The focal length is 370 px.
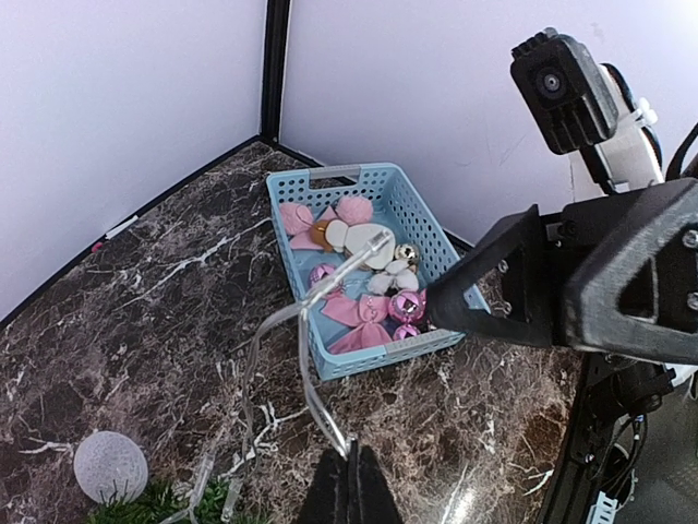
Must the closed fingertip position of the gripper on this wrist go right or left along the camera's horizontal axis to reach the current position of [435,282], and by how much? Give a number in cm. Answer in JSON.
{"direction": "right", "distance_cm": 3.4}

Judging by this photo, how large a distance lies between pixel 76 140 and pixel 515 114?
622 millimetres

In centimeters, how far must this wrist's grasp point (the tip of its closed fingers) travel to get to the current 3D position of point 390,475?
32.4

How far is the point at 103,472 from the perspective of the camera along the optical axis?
0.556 ft

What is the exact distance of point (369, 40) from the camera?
536 mm

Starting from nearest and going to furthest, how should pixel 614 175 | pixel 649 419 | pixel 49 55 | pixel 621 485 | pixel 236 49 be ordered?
pixel 614 175
pixel 49 55
pixel 621 485
pixel 649 419
pixel 236 49

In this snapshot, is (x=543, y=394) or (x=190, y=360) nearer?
(x=190, y=360)

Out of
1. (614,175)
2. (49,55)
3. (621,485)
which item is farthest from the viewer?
(621,485)

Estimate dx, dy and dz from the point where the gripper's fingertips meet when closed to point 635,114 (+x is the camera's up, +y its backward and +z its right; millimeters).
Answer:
(123, -33, 134)

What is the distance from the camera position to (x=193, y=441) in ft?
1.153

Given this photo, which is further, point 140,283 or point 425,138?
point 425,138

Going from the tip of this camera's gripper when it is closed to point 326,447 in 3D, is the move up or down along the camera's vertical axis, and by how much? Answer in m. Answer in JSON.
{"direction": "down", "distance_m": 0.144}

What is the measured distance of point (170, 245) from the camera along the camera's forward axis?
515 mm

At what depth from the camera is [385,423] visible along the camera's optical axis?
39.8cm

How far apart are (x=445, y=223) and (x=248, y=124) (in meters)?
0.438

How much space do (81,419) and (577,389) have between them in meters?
0.658

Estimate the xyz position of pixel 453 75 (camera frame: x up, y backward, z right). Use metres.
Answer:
(0.282, -0.499, 0.171)

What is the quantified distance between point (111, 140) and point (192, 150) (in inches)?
6.99

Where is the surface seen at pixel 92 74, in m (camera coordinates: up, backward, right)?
(0.245, -0.370, -0.322)

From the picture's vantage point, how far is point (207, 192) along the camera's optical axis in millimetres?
595

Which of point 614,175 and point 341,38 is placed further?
point 341,38

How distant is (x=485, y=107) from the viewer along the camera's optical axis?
501 mm

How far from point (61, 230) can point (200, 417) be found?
34.6cm

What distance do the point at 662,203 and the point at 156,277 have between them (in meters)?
0.529

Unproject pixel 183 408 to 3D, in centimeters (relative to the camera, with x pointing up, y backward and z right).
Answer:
(-16.2, -37.3, -17.5)

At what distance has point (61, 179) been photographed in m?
0.410

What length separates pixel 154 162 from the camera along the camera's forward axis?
55.3 cm
